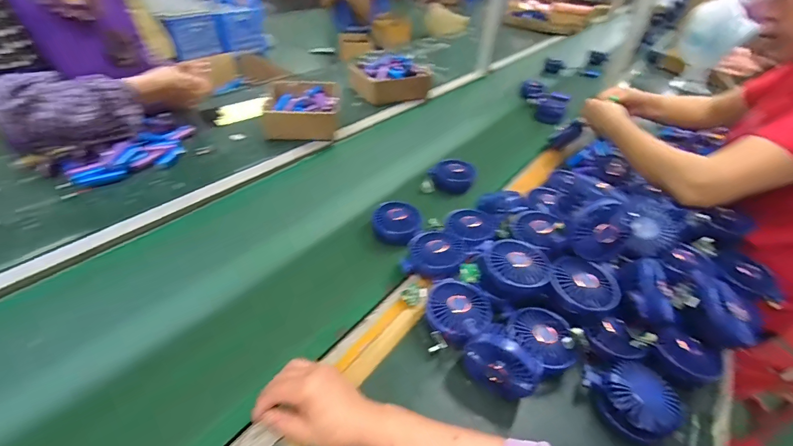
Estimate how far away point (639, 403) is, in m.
0.424
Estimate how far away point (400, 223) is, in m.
0.643
